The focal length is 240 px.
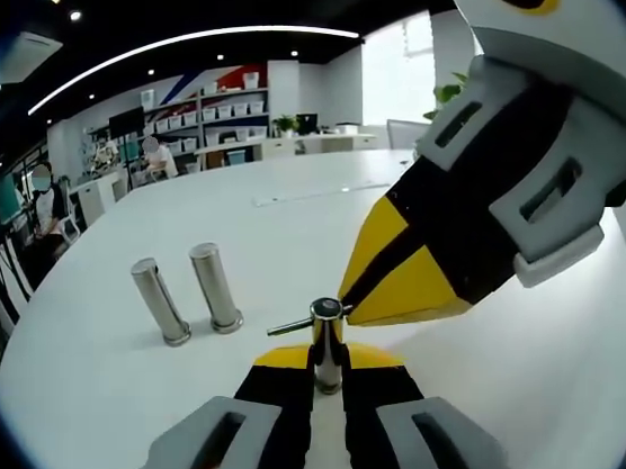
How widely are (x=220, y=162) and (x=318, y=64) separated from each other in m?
3.26

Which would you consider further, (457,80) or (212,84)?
(212,84)

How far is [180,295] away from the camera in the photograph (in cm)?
19.7

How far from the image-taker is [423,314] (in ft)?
0.22

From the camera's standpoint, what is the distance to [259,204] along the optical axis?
42.4 cm

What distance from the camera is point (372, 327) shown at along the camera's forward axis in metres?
0.16

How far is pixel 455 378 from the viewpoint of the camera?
0.11 metres

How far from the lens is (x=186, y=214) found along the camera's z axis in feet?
1.34

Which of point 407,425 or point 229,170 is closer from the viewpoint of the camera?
point 407,425

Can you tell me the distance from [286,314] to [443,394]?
0.411 ft

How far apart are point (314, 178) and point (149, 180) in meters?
3.80

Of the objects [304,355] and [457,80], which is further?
[457,80]

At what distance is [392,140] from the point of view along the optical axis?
145.6 centimetres

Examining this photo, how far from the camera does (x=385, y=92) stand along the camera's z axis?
3299 millimetres

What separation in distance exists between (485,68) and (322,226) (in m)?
0.27

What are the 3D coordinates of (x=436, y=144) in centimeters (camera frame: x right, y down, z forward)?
(4.7, -3.5, 7.8)

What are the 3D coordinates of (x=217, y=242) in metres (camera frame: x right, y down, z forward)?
(-0.124, 0.010, 0.294)

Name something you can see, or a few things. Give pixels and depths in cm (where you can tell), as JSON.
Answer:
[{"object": "thin cotter pin", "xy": [288, 326]}, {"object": "short metal pin", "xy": [328, 342], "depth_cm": 9.8}]
